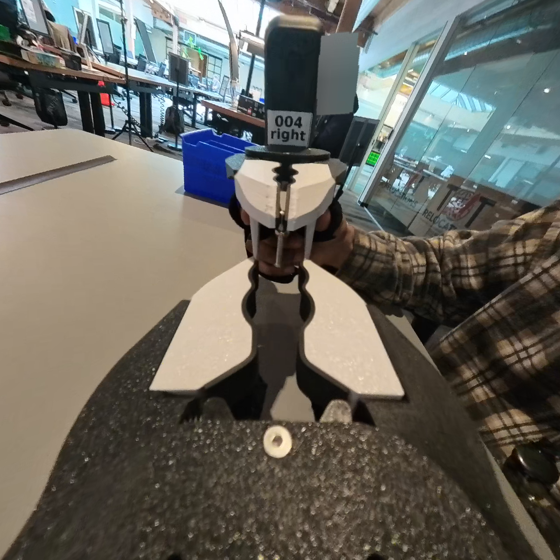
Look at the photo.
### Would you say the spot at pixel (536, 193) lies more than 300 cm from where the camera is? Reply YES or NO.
NO

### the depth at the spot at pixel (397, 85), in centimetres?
Somewhere near 392.0 cm.

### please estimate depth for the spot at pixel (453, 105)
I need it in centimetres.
262.8 cm from the camera.

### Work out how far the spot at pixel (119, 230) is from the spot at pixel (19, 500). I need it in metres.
~0.283 m

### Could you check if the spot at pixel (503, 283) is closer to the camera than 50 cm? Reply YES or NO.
YES

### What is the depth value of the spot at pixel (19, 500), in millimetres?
About 117 mm from the camera.

